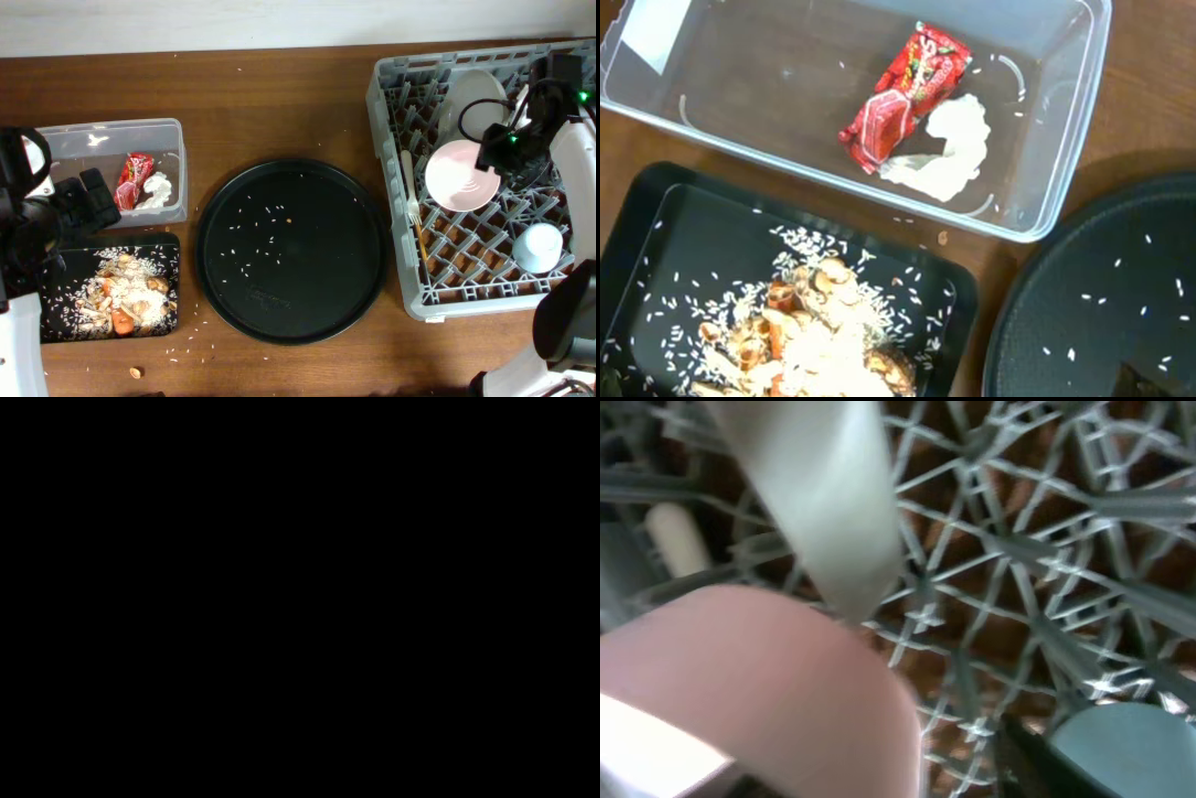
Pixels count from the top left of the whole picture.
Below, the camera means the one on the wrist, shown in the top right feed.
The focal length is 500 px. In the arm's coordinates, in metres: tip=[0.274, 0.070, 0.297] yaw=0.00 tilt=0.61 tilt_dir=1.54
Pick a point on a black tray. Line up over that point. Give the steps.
Black tray: at (622, 306)
Spot straight below the gripper: (859, 315)
Gap right in the image ≈ -0.187 m
Gap up in the image ≈ 0.004 m
Image right, in the arm's axes = (cos(yaw), sin(yaw)) = (cos(0.00), sin(0.00)) = (1.000, 0.000)
Image up, in the arm's axes = (-sin(yaw), cos(yaw)) = (0.000, 1.000)
Move = gap right * image right + gap up * image up = -0.187 * (1.000, 0.000) + 0.004 * (0.000, 1.000) = (-0.187, 0.004) m
New position = tip + move = (0.274, 0.070) + (-0.187, 0.004) = (0.087, 0.074) m
Length of the move = sqrt((-0.187)^2 + 0.004^2) = 0.187 m
Lined up before moving (within 0.02 m)? 0.187 >= 0.02, so no
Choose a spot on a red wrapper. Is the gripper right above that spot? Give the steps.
Red wrapper: at (905, 87)
Spot straight below the gripper: (859, 315)
Gap right in the image ≈ 0.034 m
Gap up in the image ≈ 0.184 m
Image right, in the arm's axes = (cos(yaw), sin(yaw)) = (cos(0.00), sin(0.00)) = (1.000, 0.000)
Image up, in the arm's axes = (-sin(yaw), cos(yaw)) = (0.000, 1.000)
Move = gap right * image right + gap up * image up = 0.034 * (1.000, 0.000) + 0.184 * (0.000, 1.000) = (0.034, 0.184) m
New position = tip + move = (0.274, 0.070) + (0.034, 0.184) = (0.308, 0.254) m
Length of the move = sqrt(0.034^2 + 0.184^2) = 0.187 m
Lined up (within 0.02 m)? 0.187 >= 0.02, so no
